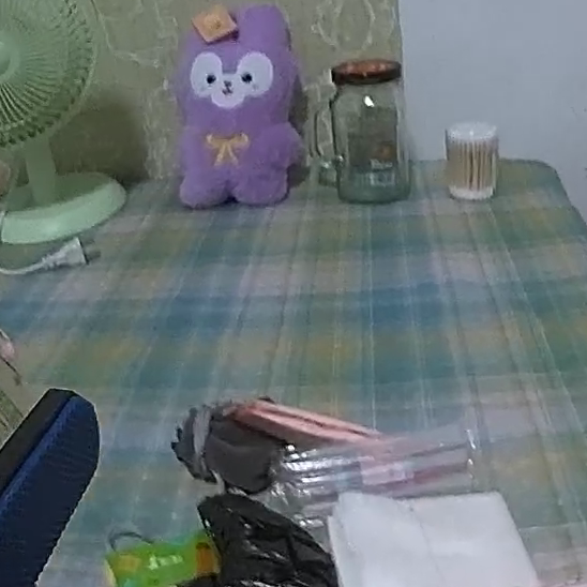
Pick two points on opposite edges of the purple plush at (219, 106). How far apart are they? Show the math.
True size ≈ 12.3 cm
Endpoints: (179, 109), (291, 103)
Apparent size = √((291 - 179)² + (109 - 103)²) = 112 px
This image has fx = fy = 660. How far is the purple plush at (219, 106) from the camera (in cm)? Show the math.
Distance from the camera = focal length × true size / apparent size = 660 × 12.3 / 112 = 72.5 cm
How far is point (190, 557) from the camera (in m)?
0.26
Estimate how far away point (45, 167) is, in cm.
68.7
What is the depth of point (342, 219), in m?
0.66
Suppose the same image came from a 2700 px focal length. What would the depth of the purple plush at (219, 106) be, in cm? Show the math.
Distance from the camera = focal length × true size / apparent size = 2700 × 12.3 / 112 = 296.5 cm
